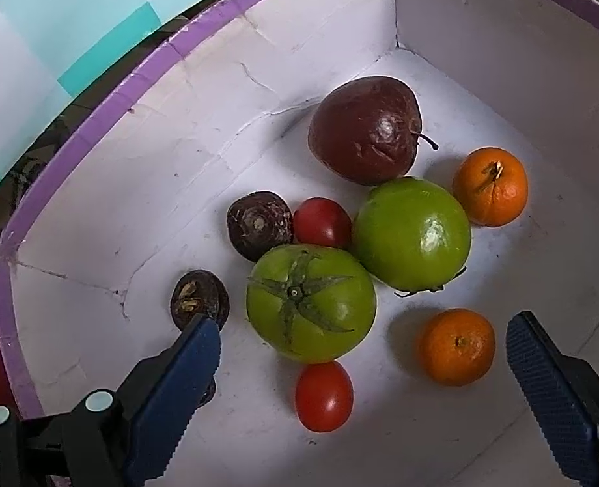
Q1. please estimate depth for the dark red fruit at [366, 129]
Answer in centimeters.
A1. 19.5 centimeters

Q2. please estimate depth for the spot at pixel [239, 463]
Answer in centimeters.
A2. 22.2 centimeters

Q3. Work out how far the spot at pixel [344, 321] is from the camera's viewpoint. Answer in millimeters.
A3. 179 millimeters

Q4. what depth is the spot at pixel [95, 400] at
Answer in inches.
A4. 3.0 inches

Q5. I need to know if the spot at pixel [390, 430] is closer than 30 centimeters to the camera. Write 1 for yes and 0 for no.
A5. 1

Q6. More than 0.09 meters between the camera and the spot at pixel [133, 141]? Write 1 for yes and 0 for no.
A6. 1

